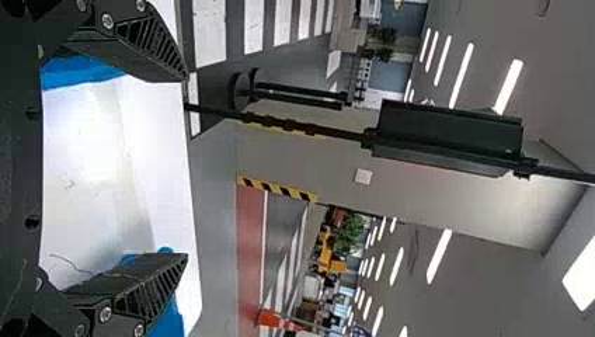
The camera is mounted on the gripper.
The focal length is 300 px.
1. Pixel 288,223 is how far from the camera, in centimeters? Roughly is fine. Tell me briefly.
From where the picture was taken, pixel 288,223 is about 579 cm away.
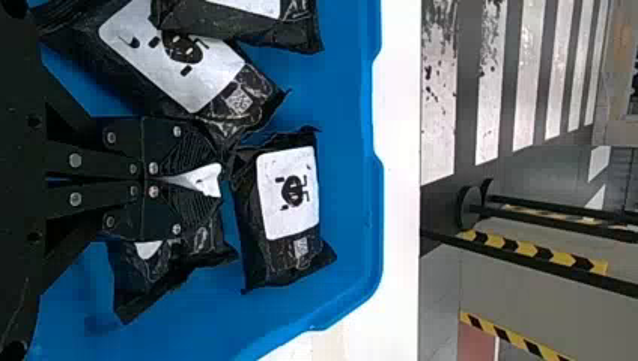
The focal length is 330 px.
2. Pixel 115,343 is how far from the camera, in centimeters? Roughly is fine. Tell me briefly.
From where the picture was taken, pixel 115,343 is about 21 cm away.
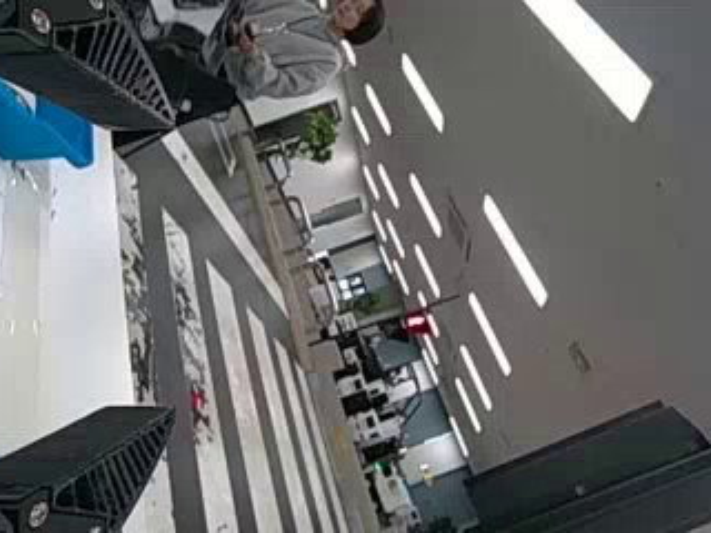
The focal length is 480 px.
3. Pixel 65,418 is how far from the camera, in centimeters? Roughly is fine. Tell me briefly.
From where the picture was taken, pixel 65,418 is about 44 cm away.
